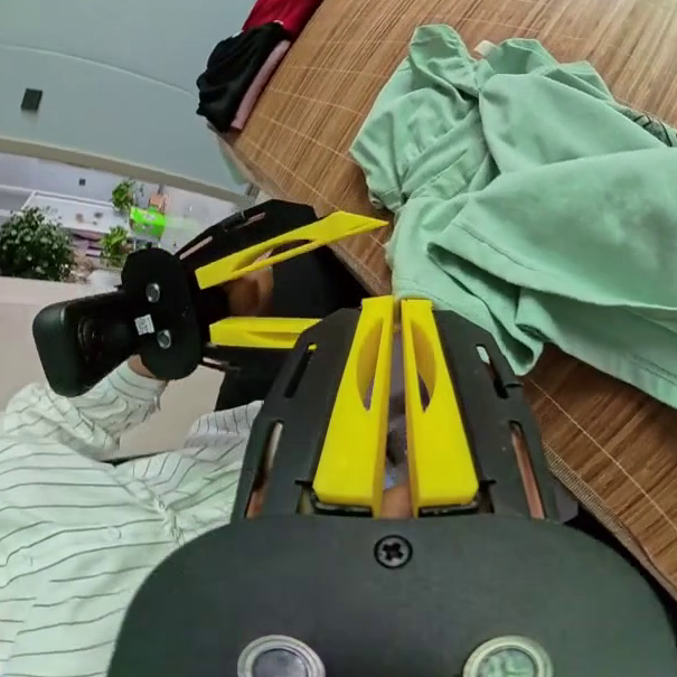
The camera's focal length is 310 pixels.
Which is the more faraway one, the spot at <375, 142> or the spot at <569, 142>?
the spot at <375, 142>
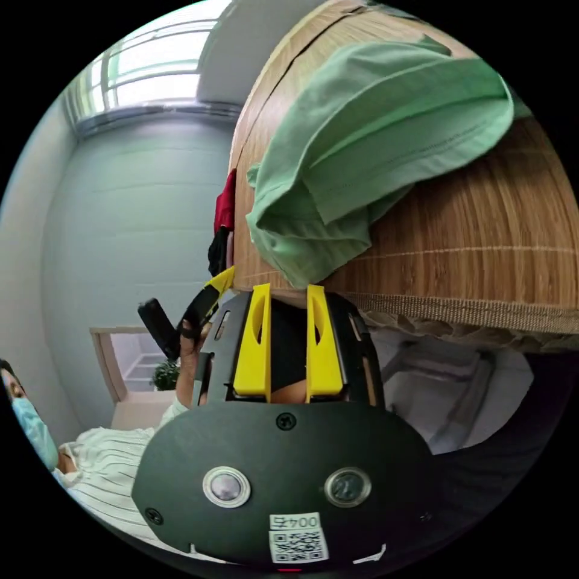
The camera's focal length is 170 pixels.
Which is the more faraway one, the spot at <230, 183> or the spot at <325, 376>?
the spot at <230, 183>
